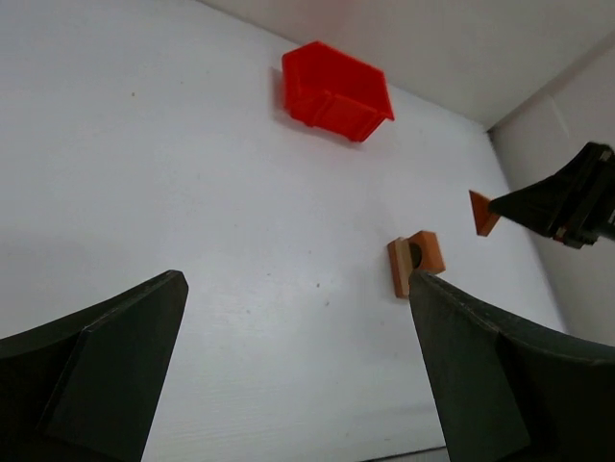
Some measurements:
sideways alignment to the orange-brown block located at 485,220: Right: 0.213 m
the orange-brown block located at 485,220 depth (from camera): 0.441 m
